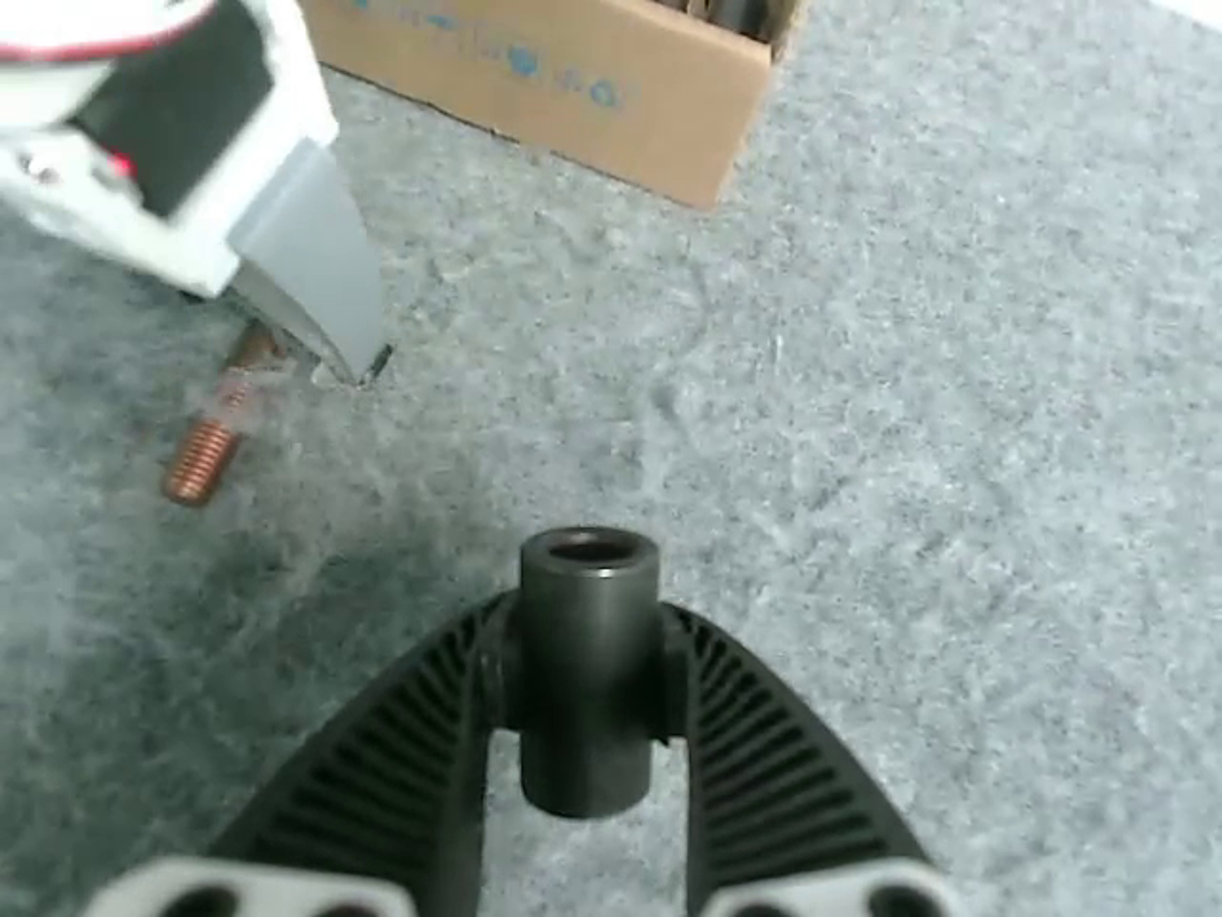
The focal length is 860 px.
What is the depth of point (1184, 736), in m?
0.20
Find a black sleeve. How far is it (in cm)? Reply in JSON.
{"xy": [587, 681], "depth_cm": 10.8}
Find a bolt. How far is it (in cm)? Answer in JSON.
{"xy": [212, 442], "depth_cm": 17.7}
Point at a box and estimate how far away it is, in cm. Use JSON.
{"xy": [571, 86], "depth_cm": 22.4}
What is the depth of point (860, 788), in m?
0.09
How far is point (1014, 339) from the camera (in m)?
0.25
